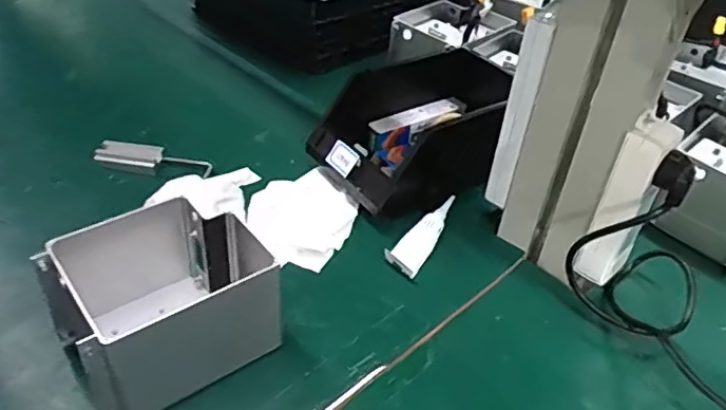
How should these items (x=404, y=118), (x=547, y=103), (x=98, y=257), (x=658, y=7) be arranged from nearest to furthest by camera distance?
(x=658, y=7)
(x=98, y=257)
(x=547, y=103)
(x=404, y=118)

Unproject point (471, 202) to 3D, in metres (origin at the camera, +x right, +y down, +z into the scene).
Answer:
(0.128, -0.003, 0.735)

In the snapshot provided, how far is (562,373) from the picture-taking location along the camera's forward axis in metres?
0.583

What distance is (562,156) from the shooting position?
0.608m

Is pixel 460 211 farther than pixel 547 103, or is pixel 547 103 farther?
pixel 460 211

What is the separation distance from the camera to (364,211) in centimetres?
72.3

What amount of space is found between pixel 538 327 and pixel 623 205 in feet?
0.473

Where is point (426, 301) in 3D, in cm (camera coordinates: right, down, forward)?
(6.4, 9.7, 62.5)

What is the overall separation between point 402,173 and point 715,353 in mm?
355

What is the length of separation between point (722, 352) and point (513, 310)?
0.203 metres

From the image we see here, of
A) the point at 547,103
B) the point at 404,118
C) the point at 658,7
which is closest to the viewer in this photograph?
the point at 658,7

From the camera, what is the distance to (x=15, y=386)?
20.38 inches

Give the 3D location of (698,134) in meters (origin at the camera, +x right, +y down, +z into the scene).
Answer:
(0.398, -0.083, 0.740)

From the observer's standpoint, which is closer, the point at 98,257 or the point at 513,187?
the point at 98,257

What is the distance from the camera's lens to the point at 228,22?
96.2 centimetres

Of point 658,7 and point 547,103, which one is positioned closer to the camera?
point 658,7

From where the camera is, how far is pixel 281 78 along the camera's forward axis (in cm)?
97.5

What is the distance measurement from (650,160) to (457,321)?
0.229 m

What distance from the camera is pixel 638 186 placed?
0.546 meters

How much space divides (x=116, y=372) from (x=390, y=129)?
0.451 m

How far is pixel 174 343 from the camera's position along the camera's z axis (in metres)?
0.467

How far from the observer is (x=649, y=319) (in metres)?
0.661

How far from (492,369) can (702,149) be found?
1.268 ft
